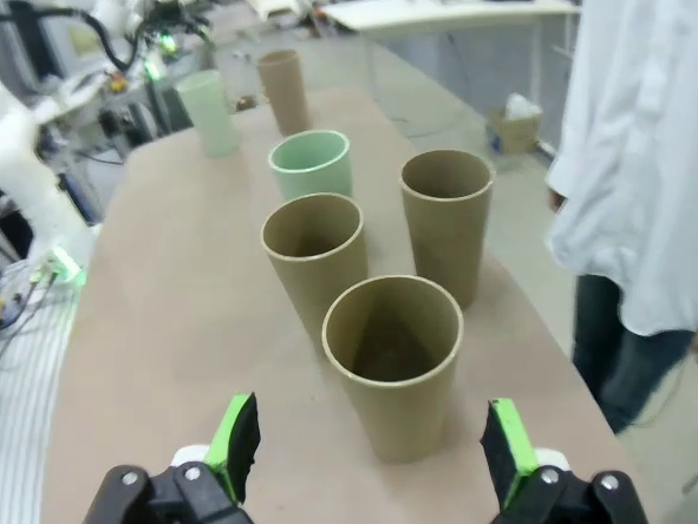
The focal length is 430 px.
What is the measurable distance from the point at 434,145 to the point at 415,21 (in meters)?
0.983

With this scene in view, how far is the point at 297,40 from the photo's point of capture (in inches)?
187.64

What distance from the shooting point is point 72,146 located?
2163 mm

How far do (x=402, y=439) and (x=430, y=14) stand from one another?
67.32 inches

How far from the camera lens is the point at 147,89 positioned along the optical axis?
190.9 cm

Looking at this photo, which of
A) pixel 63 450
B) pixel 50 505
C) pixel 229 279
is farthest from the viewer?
pixel 229 279

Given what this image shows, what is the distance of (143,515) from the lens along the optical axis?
74mm

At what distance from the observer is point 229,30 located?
1984 millimetres

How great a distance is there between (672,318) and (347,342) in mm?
443

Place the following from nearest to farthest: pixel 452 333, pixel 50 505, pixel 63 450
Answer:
pixel 452 333 < pixel 50 505 < pixel 63 450

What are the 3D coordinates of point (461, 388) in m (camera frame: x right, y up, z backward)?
(0.109, -0.123, -0.389)

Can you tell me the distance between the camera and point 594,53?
0.463 metres

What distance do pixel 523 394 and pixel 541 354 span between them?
0.171 ft

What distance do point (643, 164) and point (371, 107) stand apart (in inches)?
23.30

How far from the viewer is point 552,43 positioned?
3524 mm

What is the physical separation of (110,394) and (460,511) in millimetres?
411

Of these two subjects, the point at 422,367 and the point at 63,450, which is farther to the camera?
the point at 63,450

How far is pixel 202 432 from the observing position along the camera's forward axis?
0.393m

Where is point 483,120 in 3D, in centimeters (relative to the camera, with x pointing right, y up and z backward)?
(88.3, 92.6, -257.6)

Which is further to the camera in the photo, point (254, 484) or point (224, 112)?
point (224, 112)

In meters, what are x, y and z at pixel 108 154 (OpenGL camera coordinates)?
(-1.453, 0.662, -2.217)

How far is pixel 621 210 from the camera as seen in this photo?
475 mm
